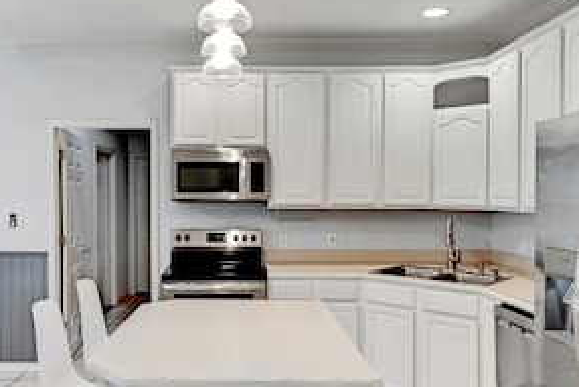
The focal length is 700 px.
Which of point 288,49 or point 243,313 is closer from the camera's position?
point 243,313

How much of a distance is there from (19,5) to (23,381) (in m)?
2.54

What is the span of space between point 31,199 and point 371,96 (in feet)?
8.44

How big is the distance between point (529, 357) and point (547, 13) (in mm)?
2204

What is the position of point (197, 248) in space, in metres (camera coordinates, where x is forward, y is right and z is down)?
(5.04, -0.67, 0.40)

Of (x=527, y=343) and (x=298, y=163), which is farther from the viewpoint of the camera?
(x=298, y=163)

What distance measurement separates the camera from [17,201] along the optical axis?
5.09 meters

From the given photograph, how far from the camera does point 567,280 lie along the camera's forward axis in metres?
2.43

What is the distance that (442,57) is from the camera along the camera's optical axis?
5.16 meters

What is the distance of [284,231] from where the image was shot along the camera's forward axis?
508 cm

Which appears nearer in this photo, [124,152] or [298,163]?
[298,163]

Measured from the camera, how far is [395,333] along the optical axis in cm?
426

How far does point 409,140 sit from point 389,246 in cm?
80

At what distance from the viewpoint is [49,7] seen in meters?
4.13

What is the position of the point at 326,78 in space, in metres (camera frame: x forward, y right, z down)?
(4.77, 0.24, -0.77)

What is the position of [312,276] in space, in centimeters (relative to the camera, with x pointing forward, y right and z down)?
(446, 14, 53)

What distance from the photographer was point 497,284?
4.00 meters

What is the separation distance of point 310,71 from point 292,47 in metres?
0.40

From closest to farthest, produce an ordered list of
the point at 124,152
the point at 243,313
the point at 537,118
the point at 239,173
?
the point at 243,313, the point at 537,118, the point at 239,173, the point at 124,152

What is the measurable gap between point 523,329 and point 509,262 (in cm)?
155

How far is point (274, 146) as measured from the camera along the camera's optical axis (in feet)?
15.6

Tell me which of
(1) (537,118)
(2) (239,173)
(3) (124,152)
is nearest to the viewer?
(1) (537,118)

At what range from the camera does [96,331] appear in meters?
2.76
